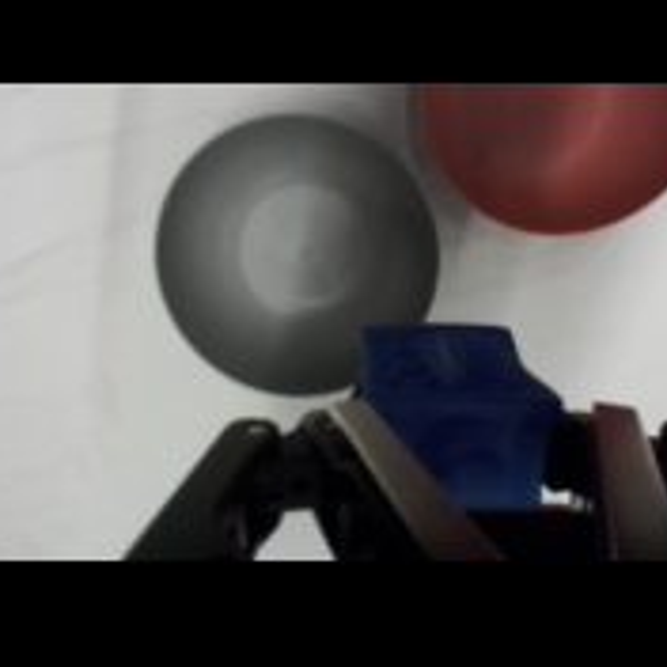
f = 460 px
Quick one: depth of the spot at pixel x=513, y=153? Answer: Seen from the camera, the spot at pixel x=513, y=153 lies at a depth of 318 millimeters.
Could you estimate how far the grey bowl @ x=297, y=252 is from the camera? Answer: The range from the camera to the grey bowl @ x=297, y=252 is 338 millimeters.
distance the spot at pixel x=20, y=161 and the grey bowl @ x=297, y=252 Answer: Between the spot at pixel x=20, y=161 and the grey bowl @ x=297, y=252, the distance is 204 millimeters.
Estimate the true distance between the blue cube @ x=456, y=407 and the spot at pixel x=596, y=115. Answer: The Euclidean distance from the blue cube @ x=456, y=407 to the spot at pixel x=596, y=115 measures 292 millimeters.
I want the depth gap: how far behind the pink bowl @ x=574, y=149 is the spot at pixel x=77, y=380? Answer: Behind the pink bowl @ x=574, y=149, at a greater camera distance, sits the spot at pixel x=77, y=380, by 61 millimeters.
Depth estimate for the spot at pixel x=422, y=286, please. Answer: The range from the camera to the spot at pixel x=422, y=286 is 300 millimeters.
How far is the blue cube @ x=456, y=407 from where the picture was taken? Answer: The blue cube @ x=456, y=407 sits 123 millimeters from the camera.
